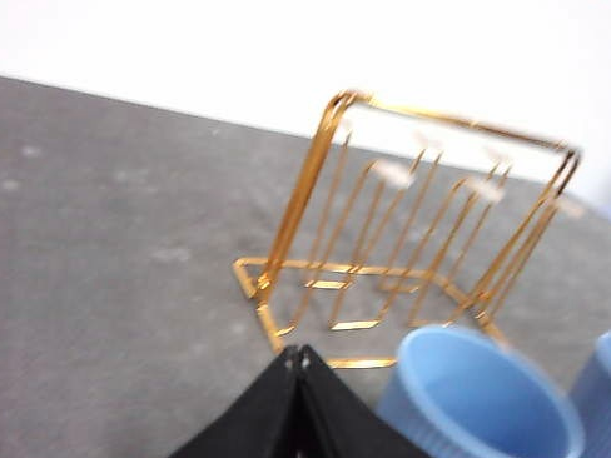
Q1. Has the point at column 233, row 228 got more than 70 centimetres of space between it and the camera? Write 1 for yes and 0 for no.
A1. 0

Q2. From the camera's point of view, is the point at column 561, row 119 or the point at column 60, row 1 farther away?
A2. the point at column 561, row 119

Q3. I need the actual distance from the point at column 60, row 1 to the point at column 183, row 423, not the on-screen one.
A3. I get 53.1 centimetres.

Q4. How far is the point at column 183, row 423 from me, looking through this camera?
A4. Roughly 31.2 centimetres.

Q5. Which has the larger depth value, the point at column 440, row 194 or the point at column 373, row 404?
A5. It would be the point at column 440, row 194.

Q6. how far away is the point at column 322, row 105 from the camera in this shot
A6. Around 84.9 centimetres.

